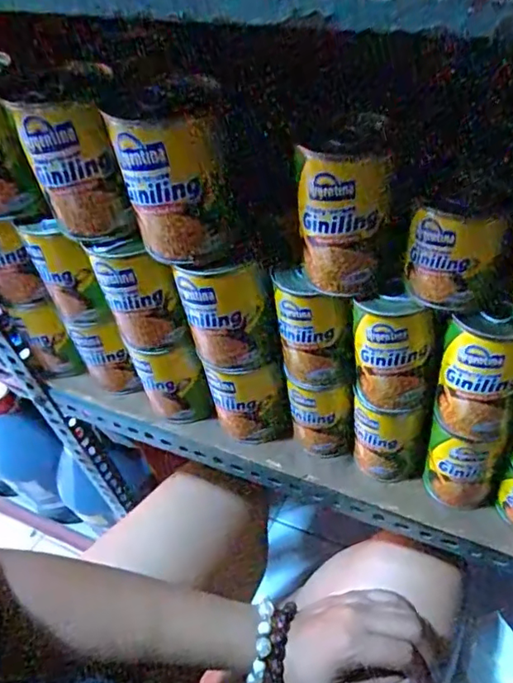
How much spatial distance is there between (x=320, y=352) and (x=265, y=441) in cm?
12.6

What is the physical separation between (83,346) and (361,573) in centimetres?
31.2

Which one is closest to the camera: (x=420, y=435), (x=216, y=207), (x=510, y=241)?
(x=510, y=241)

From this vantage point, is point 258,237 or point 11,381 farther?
point 11,381

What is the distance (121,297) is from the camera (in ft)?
1.302

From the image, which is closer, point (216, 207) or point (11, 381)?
point (216, 207)

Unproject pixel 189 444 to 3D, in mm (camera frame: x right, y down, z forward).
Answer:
(-59, 94, 486)

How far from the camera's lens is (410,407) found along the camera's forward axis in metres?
0.348

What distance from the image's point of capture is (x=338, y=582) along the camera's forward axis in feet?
1.494

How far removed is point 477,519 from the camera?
14.74 inches

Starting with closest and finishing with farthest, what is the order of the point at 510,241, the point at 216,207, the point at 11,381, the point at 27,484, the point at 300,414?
1. the point at 510,241
2. the point at 216,207
3. the point at 300,414
4. the point at 11,381
5. the point at 27,484

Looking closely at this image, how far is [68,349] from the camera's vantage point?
529 mm

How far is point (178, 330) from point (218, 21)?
22.7 cm

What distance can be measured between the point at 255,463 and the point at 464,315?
229mm

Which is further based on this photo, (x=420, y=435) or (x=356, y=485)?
(x=356, y=485)

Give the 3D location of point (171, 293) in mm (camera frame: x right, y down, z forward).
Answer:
(-58, -32, 390)

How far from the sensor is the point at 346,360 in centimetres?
35.9

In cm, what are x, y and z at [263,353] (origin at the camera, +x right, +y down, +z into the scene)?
(0.5, 0.9, 38.6)

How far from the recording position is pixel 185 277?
352 millimetres

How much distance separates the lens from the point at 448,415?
1.069 feet

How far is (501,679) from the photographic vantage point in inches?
18.13

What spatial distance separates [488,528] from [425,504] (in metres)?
0.048

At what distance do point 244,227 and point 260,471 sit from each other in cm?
21.9
